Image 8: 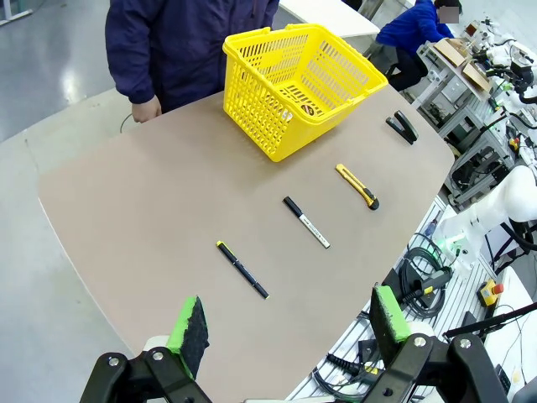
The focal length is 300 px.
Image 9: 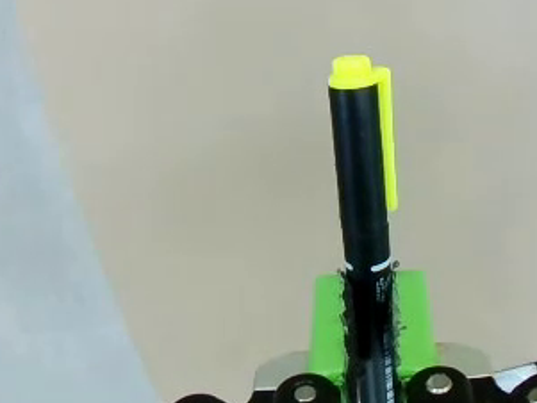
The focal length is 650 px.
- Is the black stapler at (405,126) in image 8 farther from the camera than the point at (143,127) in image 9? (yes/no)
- yes
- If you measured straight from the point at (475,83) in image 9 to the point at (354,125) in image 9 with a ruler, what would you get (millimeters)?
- about 294 mm
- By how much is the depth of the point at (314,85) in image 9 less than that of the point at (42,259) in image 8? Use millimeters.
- 719 mm
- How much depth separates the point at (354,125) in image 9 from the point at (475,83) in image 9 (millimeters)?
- about 264 mm
